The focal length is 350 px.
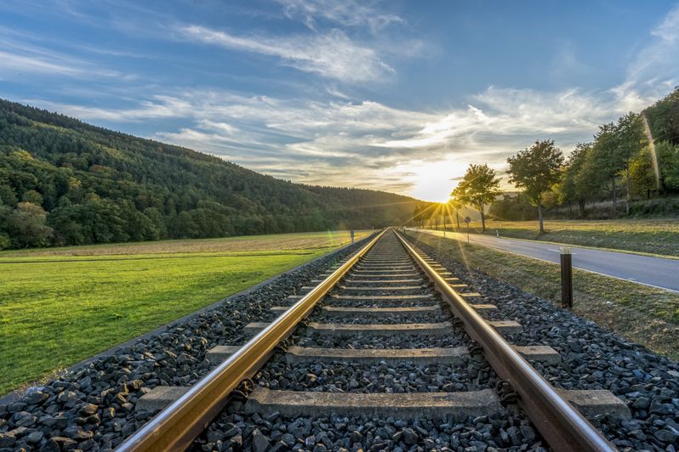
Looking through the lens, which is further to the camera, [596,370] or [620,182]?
[620,182]

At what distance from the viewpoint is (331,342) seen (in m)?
3.93

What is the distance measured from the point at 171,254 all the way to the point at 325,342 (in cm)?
2963

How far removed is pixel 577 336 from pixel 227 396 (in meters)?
3.91

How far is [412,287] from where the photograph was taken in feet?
22.4

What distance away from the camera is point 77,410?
2.55 metres

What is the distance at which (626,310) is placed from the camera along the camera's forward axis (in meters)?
5.92

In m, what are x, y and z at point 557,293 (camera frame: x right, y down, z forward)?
(4.67, 1.45, 7.56)

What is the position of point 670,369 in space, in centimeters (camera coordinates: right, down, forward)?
(302, 131, 322)

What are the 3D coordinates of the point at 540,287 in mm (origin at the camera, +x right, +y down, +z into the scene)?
(4757, 1458, 8352)

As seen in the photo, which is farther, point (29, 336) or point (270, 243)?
point (270, 243)

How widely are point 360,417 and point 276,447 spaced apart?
584 mm

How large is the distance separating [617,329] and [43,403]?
267 inches

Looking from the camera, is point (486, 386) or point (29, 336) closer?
point (486, 386)

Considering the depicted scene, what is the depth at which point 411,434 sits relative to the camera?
207 cm

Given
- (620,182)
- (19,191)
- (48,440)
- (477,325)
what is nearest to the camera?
(48,440)

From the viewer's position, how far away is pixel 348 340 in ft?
13.2

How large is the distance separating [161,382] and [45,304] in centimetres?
706

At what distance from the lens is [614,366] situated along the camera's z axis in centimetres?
317

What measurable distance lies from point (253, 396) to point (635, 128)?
2102 inches

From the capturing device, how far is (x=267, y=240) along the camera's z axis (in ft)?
201

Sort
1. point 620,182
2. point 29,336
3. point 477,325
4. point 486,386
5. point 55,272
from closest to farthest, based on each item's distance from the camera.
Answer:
1. point 486,386
2. point 477,325
3. point 29,336
4. point 55,272
5. point 620,182

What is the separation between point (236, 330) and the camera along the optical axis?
462 cm
